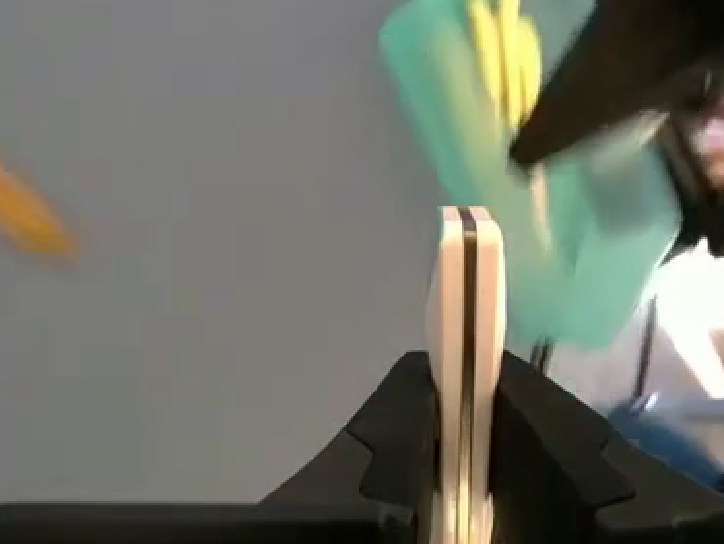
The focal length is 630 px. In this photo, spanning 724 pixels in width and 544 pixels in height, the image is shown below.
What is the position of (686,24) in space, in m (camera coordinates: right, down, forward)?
(0.096, -0.073, 0.178)

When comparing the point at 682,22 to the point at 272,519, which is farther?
the point at 682,22

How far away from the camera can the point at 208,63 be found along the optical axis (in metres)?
0.30

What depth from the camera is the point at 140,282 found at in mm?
270

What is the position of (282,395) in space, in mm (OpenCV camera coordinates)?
(-38, 60, 311)

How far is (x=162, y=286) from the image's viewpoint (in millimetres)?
277

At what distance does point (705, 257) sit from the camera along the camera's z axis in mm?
742

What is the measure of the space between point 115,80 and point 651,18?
213 mm

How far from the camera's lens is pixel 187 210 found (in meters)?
0.29

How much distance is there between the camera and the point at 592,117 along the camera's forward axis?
192 mm

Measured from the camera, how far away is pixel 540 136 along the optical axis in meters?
0.20

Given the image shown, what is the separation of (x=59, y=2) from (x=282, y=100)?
0.11 meters

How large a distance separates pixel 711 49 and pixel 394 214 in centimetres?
22.0

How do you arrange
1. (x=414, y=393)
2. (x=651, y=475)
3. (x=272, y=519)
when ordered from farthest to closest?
1. (x=414, y=393)
2. (x=651, y=475)
3. (x=272, y=519)

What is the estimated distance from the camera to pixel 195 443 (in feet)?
0.91

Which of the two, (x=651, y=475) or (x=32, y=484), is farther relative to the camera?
(x=32, y=484)

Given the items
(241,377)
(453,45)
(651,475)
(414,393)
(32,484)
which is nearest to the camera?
(651,475)

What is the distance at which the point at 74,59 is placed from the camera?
262 millimetres

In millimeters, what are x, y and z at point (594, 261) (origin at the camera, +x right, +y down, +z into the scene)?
(189, -9, 500)

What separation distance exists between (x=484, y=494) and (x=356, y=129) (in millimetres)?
295

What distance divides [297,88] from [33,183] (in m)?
0.15

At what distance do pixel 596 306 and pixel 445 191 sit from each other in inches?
5.65
